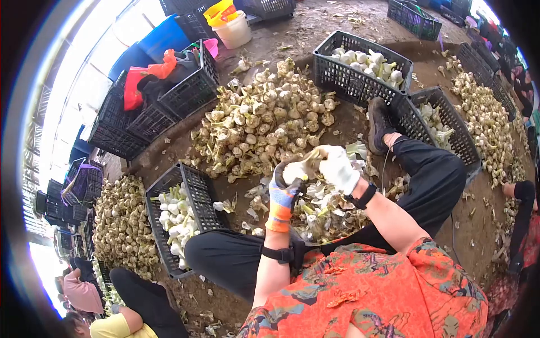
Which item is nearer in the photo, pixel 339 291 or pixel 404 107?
pixel 339 291

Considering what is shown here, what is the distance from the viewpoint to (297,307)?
0.665 feet

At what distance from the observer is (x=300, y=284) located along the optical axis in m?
0.271

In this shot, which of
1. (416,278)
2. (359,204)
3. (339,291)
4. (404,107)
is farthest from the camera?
(404,107)

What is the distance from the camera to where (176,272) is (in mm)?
556

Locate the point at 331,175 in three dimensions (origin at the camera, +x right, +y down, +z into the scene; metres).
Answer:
(0.094, -0.001, 0.359)

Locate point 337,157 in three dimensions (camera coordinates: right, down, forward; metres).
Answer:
(0.109, -0.039, 0.357)

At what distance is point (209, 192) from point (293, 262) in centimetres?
55.8

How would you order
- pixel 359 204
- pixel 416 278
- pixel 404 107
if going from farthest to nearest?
pixel 404 107 → pixel 359 204 → pixel 416 278

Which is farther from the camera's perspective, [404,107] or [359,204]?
[404,107]

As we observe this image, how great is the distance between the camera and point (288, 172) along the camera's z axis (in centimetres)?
39.0

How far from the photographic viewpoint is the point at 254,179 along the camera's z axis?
30.74 inches

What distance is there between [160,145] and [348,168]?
1073mm

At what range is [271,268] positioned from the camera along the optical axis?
339mm

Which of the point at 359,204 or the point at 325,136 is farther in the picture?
the point at 325,136

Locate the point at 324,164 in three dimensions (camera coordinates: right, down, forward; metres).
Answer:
(0.082, -0.024, 0.370)

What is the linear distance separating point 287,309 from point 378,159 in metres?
0.737

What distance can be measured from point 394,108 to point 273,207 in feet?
2.226

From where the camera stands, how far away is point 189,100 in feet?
2.393

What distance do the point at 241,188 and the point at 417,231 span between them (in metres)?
0.697

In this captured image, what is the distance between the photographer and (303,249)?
40.2 cm

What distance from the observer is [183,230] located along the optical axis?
56.8cm

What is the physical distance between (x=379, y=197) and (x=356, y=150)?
0.445 m
